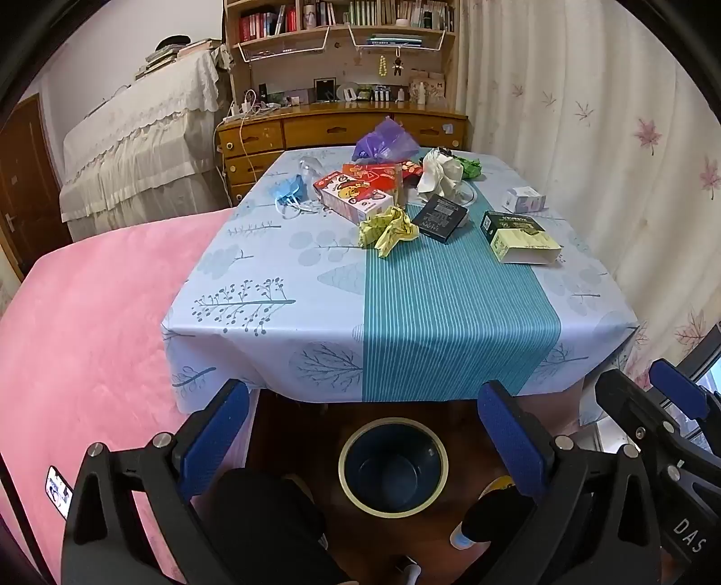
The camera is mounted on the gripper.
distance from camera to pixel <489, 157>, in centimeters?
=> 68.7 centimeters or so.
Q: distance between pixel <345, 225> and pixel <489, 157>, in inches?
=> I'd say 23.6 inches.
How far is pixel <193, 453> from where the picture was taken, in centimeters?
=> It's roughly 6.3 centimeters from the lens.
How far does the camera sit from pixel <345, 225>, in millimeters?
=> Approximately 398 millimeters.
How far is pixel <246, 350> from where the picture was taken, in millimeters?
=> The camera is 282 millimeters from pixel <246, 350>.
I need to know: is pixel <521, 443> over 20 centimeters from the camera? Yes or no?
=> no
